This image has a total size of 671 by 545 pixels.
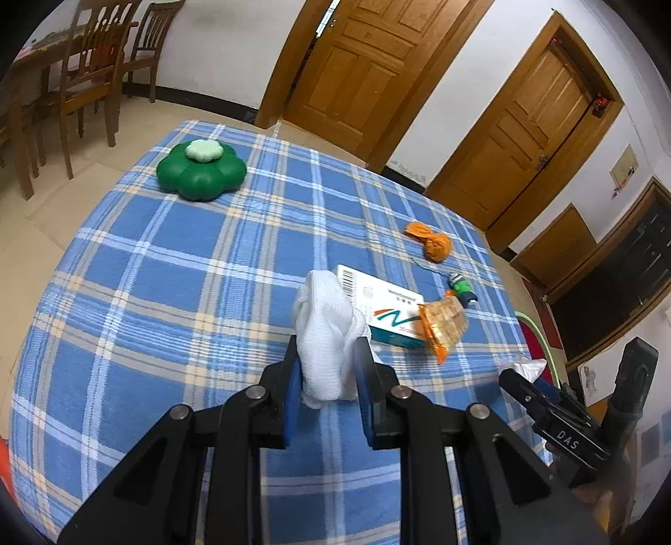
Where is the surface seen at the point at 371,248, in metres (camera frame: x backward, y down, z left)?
(-0.273, -0.031, -0.042)

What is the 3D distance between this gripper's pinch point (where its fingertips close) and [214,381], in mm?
77

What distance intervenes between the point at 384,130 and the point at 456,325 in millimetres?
1845

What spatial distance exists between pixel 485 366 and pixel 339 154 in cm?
183.8

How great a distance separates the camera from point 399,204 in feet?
1.223

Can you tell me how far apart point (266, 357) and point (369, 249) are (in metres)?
0.162

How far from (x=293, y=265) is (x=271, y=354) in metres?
0.082

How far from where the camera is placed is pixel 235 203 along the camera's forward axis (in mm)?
232

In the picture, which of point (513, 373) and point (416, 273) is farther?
point (416, 273)

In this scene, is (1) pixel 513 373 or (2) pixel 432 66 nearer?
(1) pixel 513 373

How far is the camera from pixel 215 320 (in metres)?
0.160

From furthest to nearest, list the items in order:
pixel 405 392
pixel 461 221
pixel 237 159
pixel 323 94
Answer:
pixel 323 94
pixel 461 221
pixel 237 159
pixel 405 392

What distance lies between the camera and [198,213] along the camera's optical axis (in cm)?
20.5

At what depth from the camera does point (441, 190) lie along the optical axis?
6.321 ft

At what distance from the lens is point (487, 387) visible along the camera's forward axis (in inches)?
8.70

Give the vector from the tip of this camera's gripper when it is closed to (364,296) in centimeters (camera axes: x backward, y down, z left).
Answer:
(-7.0, -2.0, -2.5)

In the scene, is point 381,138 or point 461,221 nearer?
point 461,221

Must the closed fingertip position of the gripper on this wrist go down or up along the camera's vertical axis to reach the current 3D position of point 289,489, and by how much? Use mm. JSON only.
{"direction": "down", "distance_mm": 90}

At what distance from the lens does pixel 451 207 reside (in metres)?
2.038

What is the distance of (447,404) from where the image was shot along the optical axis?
0.191 meters

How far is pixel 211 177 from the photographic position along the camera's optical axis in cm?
20.7

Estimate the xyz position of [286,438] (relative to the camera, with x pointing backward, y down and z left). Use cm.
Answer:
(-6.4, 4.7, 1.3)

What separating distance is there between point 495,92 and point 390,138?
0.832 meters

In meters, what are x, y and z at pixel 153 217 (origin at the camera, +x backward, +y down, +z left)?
(-0.181, -0.052, 0.156)

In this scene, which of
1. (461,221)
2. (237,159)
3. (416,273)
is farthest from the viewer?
(461,221)

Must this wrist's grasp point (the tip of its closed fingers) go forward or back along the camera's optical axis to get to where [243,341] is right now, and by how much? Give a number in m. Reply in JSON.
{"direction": "forward", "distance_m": 0.029}

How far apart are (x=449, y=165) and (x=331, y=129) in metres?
0.936
